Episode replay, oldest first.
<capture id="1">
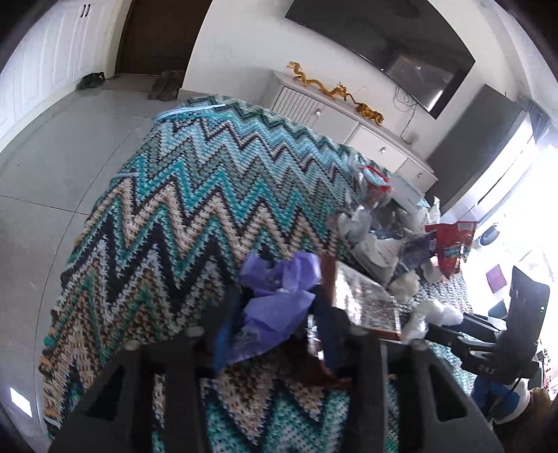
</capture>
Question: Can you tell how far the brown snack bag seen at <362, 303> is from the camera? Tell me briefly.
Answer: About 5.3 in.

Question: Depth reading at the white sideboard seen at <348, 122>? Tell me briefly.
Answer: Close to 49.6 in.

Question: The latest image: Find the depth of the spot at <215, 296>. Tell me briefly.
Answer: Around 5.1 in.

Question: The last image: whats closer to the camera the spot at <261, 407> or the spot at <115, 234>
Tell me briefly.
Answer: Should be the spot at <261, 407>.

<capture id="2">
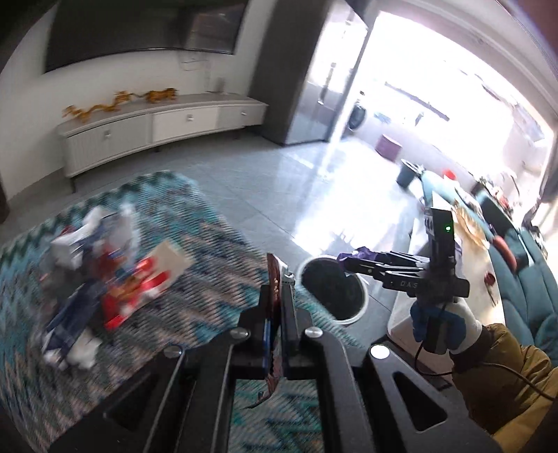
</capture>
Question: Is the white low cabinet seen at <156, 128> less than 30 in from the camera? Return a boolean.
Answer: False

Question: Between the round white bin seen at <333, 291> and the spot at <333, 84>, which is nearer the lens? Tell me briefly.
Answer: The round white bin seen at <333, 291> is closest.

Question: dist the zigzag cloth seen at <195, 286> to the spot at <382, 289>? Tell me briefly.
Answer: It comes to 40.8 in.

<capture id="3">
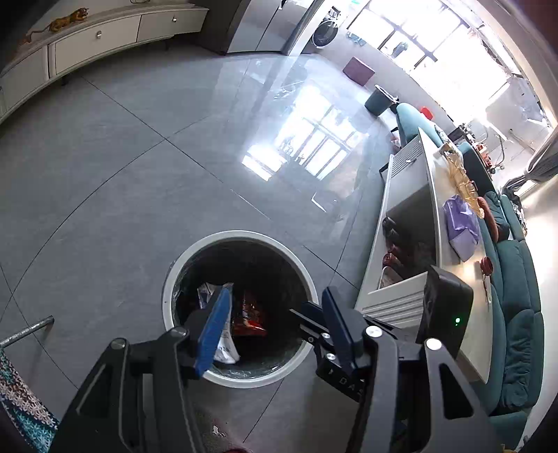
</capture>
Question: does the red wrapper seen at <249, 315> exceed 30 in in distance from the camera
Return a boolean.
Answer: False

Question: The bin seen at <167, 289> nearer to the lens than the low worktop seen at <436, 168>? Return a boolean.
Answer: True

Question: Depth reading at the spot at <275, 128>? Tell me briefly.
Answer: 38.4 in.

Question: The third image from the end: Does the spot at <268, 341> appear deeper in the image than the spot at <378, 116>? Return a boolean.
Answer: False

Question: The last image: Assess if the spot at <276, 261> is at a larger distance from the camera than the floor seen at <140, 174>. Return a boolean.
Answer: False

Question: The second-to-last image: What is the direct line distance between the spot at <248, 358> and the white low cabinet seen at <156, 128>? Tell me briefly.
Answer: I'd say 62.0 in.

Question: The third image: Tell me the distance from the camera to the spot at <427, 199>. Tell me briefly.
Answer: Looks like 24.8 in.

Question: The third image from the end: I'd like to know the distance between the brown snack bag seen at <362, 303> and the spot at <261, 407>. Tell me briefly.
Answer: I'd say 3.8 in.

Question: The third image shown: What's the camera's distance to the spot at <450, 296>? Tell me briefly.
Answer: About 3.8 in from the camera.

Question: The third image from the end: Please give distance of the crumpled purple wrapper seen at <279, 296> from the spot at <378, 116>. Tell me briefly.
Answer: Roughly 69.6 in in a straight line.

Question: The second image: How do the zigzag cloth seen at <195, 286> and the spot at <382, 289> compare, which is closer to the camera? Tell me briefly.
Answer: Should be the zigzag cloth seen at <195, 286>.

